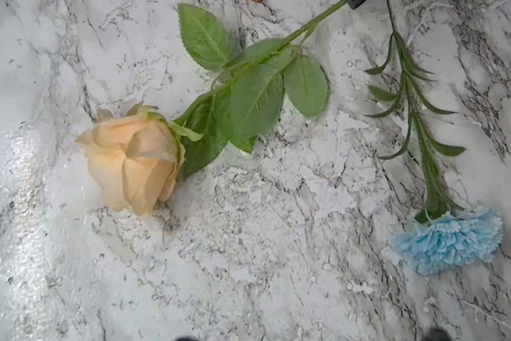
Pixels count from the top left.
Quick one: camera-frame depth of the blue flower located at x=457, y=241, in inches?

11.9 inches

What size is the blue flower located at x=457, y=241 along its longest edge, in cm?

6.9 centimetres

